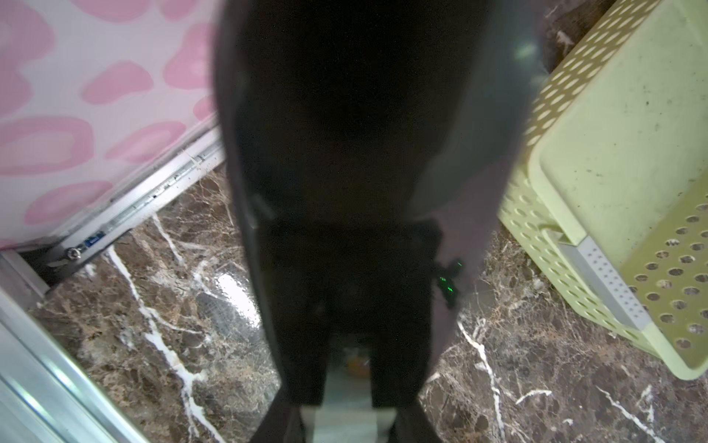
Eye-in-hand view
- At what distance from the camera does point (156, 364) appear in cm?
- 21.3 cm
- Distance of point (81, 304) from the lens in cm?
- 20.3 cm
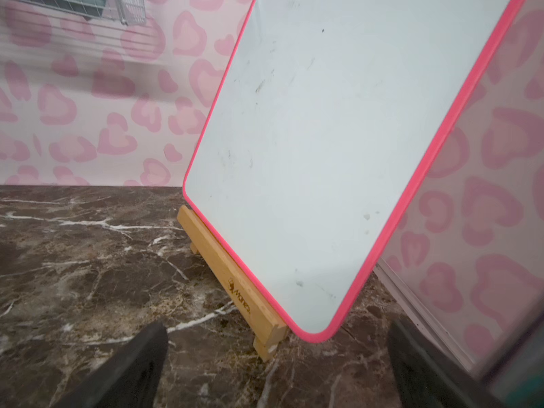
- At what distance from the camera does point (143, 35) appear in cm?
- 39.0 cm
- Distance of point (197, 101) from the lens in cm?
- 45.0 cm
